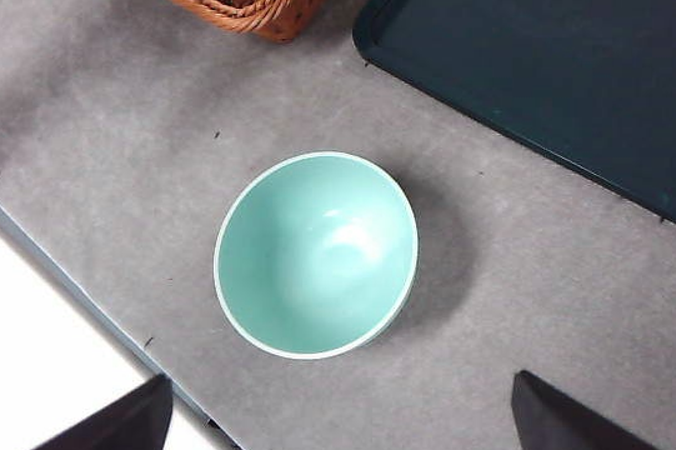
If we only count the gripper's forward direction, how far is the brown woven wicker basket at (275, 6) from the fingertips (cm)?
28.7 centimeters
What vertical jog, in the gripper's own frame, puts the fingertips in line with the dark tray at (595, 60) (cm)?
Up by 5.8 centimeters
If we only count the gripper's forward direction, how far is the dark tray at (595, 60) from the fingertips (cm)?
26.1 centimeters
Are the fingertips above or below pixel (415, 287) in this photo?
Below
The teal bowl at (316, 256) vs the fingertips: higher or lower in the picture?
Higher
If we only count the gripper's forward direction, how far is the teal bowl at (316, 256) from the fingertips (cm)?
23.7 centimeters
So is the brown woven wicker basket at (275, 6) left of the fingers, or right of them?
Left
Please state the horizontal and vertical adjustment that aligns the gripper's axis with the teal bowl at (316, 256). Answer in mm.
Left by 17 millimeters, down by 61 millimeters
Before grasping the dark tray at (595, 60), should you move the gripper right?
Yes
